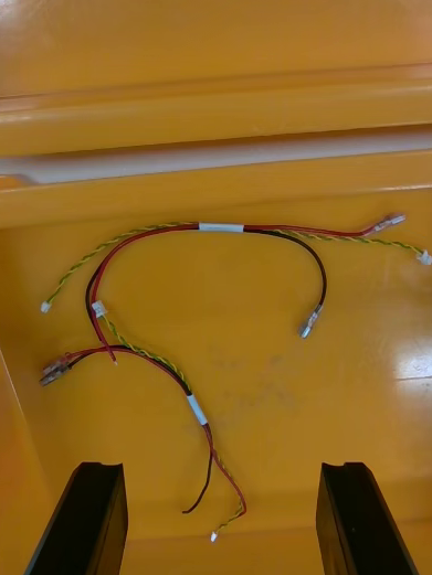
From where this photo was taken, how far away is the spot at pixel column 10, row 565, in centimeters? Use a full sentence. In this image, the depth of the spot at pixel column 10, row 565 is roughly 26.6 centimeters.
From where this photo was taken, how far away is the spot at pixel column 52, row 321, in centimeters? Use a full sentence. In this image, the depth of the spot at pixel column 52, row 321 is roughly 25.3 centimeters.
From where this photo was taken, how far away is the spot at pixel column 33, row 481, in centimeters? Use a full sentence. In this image, the depth of the spot at pixel column 33, row 481 is roughly 29.8 centimeters.
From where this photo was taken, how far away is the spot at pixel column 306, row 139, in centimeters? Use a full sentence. In this image, the depth of the spot at pixel column 306, row 139 is roughly 17.0 centimeters.
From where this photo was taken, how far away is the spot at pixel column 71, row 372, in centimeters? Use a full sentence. In this image, the depth of the spot at pixel column 71, row 372 is roughly 26.8 centimeters.
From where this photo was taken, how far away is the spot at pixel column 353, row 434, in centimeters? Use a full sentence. In this image, the depth of the spot at pixel column 353, row 434 is roughly 29.4 centimeters.
